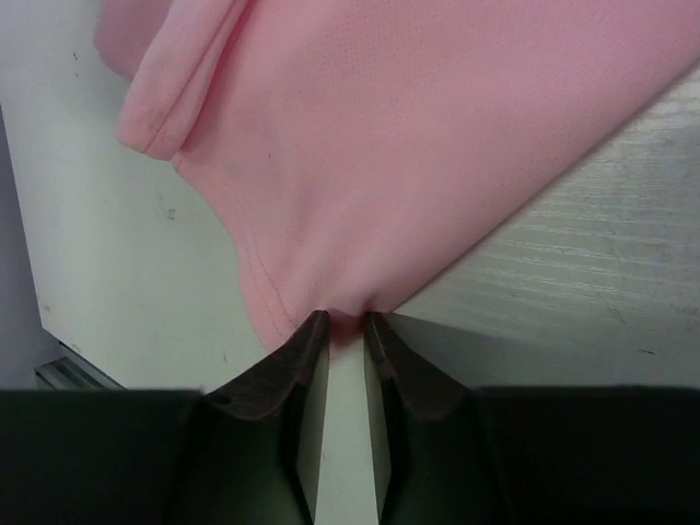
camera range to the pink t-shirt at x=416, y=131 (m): 0.12
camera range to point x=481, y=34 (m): 0.11
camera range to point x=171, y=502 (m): 0.03
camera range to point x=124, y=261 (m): 0.28
